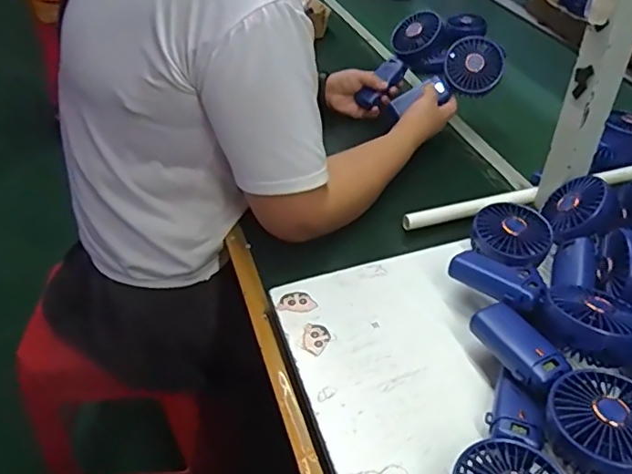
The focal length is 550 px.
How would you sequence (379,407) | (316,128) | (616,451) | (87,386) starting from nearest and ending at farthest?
1. (616,451)
2. (379,407)
3. (316,128)
4. (87,386)

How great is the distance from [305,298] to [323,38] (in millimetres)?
853

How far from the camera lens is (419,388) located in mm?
507

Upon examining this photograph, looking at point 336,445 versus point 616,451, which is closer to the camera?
point 616,451

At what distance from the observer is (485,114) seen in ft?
4.991

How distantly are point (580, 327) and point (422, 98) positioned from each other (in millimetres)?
454

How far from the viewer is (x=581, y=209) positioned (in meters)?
0.610

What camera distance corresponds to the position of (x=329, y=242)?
69.9 cm

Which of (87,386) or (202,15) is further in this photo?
(87,386)

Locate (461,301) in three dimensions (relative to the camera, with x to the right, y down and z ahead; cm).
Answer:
(15.5, 6.9, 58.2)

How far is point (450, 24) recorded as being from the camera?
125.8 cm

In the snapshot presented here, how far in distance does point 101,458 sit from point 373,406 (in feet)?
3.634

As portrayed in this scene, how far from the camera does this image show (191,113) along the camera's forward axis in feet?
1.995

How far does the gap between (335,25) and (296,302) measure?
33.51 inches

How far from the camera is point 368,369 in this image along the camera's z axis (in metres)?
0.522

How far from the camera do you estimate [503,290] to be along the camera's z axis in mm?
522

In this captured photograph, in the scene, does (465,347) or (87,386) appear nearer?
(465,347)

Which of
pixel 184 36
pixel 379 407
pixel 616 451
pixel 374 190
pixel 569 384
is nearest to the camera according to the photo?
pixel 616 451

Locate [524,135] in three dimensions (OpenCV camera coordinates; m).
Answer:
(0.576, -0.280, 1.493)

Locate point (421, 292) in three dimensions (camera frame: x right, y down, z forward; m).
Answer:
(0.116, 0.060, 0.598)

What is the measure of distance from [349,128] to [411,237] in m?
0.306

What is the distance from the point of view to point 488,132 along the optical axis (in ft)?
5.027

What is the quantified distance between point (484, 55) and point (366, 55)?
0.399m
